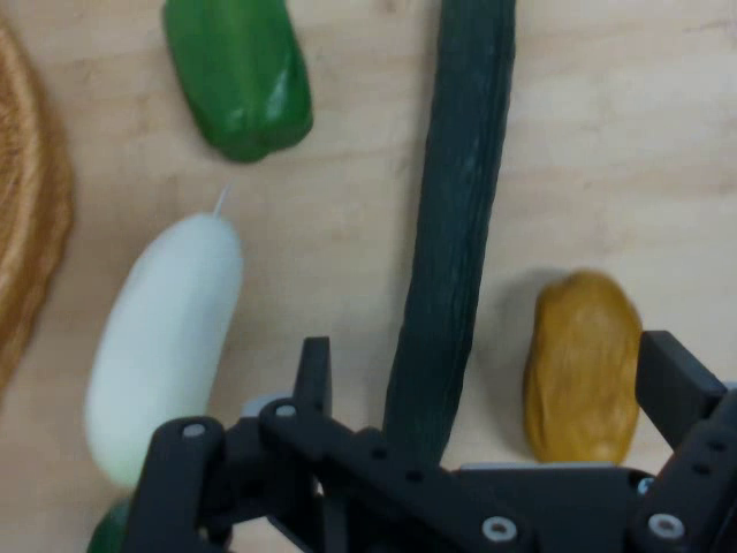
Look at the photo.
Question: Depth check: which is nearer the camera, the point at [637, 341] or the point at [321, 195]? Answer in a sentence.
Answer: Between the point at [637, 341] and the point at [321, 195], the one more in the foreground is the point at [637, 341].

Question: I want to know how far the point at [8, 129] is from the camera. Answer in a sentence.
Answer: Seen from the camera, the point at [8, 129] lies at a depth of 0.364 meters.

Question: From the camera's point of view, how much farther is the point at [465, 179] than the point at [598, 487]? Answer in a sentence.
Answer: The point at [465, 179] is more remote from the camera than the point at [598, 487] by 0.213 meters.

